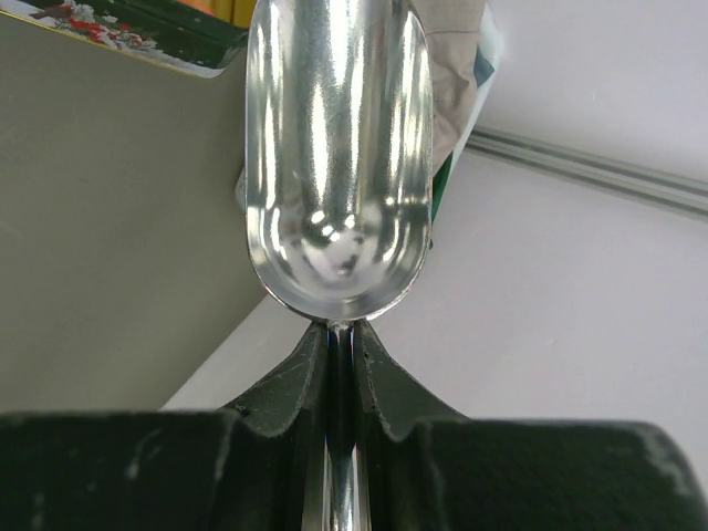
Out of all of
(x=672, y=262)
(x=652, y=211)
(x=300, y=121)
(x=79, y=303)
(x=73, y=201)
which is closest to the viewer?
(x=300, y=121)

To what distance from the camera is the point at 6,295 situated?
1.179 ft

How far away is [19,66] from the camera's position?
0.31 m

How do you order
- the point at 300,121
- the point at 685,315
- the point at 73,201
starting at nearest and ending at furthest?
the point at 300,121, the point at 73,201, the point at 685,315

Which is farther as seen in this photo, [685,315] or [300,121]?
[685,315]

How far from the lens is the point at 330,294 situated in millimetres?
116

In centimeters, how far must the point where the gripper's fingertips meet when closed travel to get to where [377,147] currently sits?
6.7

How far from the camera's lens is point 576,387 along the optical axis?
0.44 m

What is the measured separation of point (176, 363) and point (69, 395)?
113 mm

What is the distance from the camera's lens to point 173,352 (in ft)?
1.66

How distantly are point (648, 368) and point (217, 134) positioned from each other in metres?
0.49

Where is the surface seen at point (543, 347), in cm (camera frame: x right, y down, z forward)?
(20.8, 8.6, 47.2)

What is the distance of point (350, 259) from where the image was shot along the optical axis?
0.11 metres

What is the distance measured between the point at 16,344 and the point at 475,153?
616 mm

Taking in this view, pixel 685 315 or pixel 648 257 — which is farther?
pixel 648 257

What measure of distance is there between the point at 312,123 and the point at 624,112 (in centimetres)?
53.3

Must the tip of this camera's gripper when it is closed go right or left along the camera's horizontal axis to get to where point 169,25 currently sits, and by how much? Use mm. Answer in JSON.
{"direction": "left", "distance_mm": 78}

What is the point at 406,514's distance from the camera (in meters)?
0.03

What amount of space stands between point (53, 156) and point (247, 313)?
28.7 centimetres

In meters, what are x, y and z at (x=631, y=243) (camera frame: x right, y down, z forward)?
(0.328, -0.030, 0.507)

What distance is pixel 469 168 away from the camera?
0.65 m

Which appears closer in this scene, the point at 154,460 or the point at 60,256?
the point at 154,460

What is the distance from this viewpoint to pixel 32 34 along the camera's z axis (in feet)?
1.00

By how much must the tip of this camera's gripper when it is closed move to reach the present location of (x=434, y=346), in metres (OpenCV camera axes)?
(0.098, 0.071, 0.362)

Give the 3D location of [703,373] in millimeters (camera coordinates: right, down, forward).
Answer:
(336, 100, 413)

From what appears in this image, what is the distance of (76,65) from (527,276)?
1.625 feet

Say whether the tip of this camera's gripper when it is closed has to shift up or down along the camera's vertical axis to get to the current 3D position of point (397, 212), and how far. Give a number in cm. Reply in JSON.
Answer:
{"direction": "up", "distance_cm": 3.5}
